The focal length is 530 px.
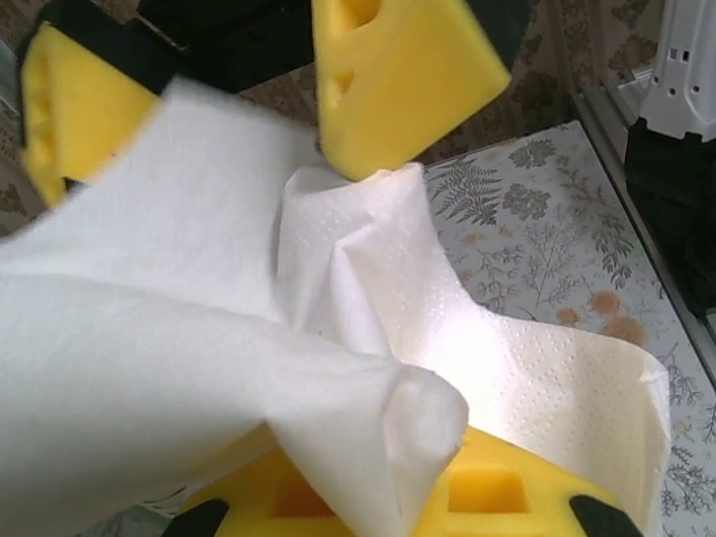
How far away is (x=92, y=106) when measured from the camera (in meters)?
0.162

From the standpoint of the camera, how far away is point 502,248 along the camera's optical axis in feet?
2.040

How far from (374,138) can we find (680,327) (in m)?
0.483

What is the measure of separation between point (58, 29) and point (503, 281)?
509 mm

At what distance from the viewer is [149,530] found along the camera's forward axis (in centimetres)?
58.1

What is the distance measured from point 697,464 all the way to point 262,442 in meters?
0.460

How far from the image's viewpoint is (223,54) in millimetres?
185

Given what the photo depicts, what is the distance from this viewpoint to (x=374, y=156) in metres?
0.101

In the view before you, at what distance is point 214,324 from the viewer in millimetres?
63

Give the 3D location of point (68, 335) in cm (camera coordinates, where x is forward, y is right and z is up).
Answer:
(6.3, -3.4, -0.8)

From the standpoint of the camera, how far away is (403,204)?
105mm

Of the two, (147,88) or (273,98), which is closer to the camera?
(147,88)

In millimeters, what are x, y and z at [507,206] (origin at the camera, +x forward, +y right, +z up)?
(660, 191, 79)

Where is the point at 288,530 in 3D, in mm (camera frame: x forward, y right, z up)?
(61, -8, -29)

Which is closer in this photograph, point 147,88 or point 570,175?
point 147,88

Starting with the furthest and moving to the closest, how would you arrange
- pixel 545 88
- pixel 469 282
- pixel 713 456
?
pixel 545 88, pixel 469 282, pixel 713 456

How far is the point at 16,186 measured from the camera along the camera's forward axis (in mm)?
742

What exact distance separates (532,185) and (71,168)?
603 mm

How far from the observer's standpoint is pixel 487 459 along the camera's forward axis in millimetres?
74

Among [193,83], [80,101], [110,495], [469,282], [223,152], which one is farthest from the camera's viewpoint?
[469,282]

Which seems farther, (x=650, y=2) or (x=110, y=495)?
(x=650, y=2)

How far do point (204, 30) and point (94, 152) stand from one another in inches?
2.20

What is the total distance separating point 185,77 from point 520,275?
471 millimetres
